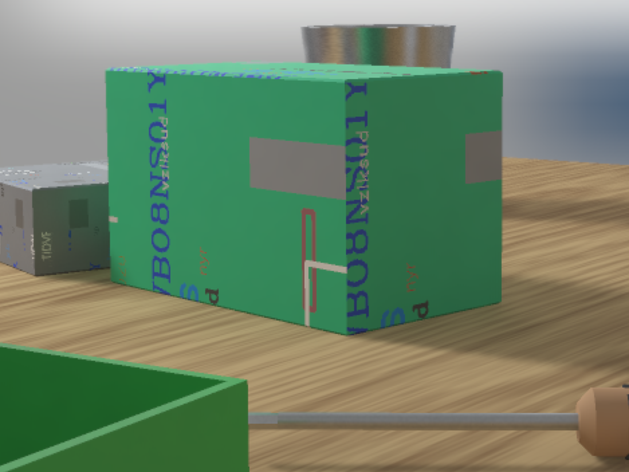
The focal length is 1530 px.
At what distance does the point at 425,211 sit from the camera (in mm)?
466

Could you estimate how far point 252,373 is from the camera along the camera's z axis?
0.408 meters

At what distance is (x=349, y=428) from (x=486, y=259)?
0.546ft

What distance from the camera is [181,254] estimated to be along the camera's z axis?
1.658ft

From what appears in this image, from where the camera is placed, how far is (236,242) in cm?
48.3

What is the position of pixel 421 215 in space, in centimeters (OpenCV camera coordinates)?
(3.3, -0.6, 46.5)

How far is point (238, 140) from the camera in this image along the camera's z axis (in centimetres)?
47.7

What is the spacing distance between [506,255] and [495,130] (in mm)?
111

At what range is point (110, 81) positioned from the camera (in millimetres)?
525

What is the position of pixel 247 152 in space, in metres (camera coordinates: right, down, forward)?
(-0.021, -0.026, 0.474)

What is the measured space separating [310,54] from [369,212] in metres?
0.261

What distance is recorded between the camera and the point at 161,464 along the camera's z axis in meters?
0.251

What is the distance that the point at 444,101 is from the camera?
46.7cm
